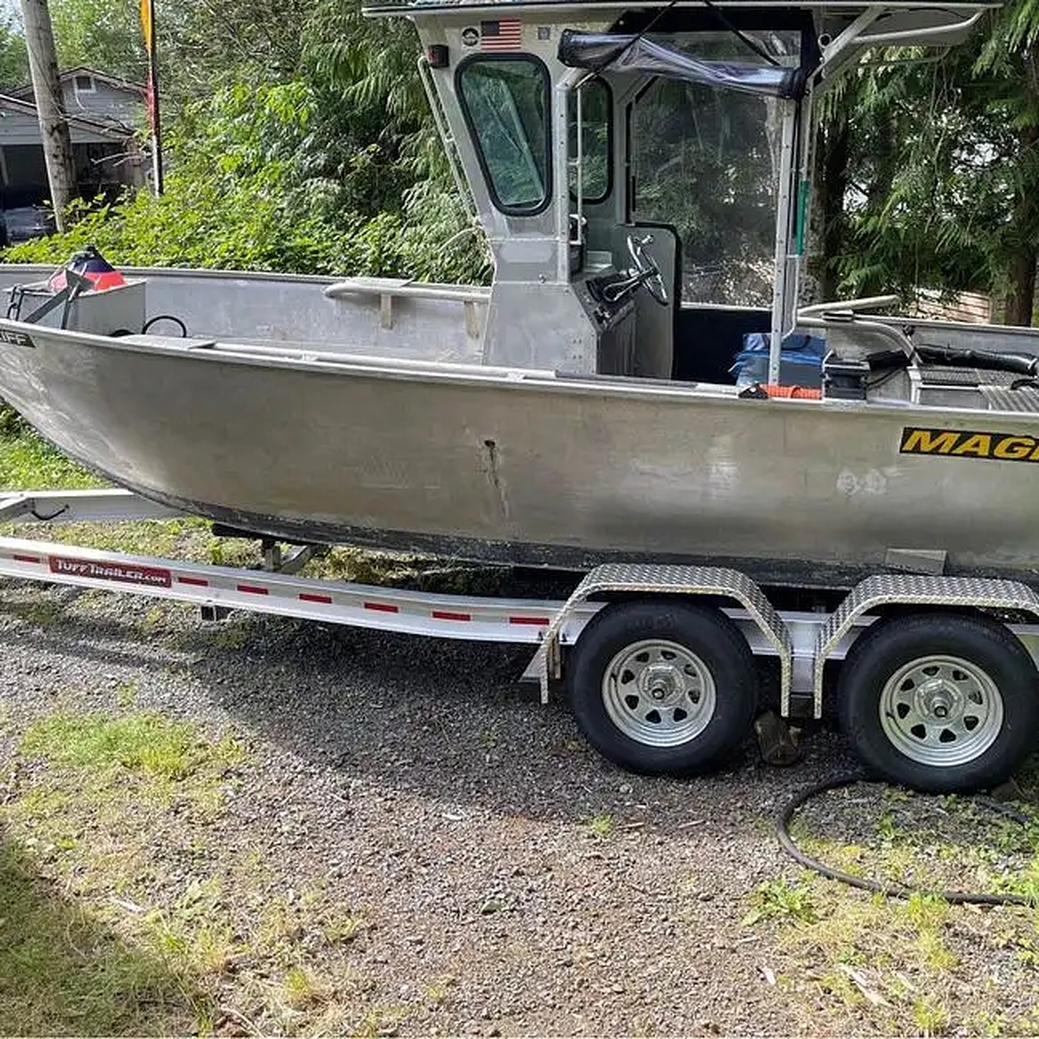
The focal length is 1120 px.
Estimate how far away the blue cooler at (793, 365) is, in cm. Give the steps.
Edges: (734, 357), (824, 360)
Physical span ≈ 34.3 cm
Span in the image = sqrt((824 - 734)^2 + (360 - 357)^2) = 90 px
Depth = focal length * physical span / span in the image = 1120 * 34.3 / 90 = 426.8 cm
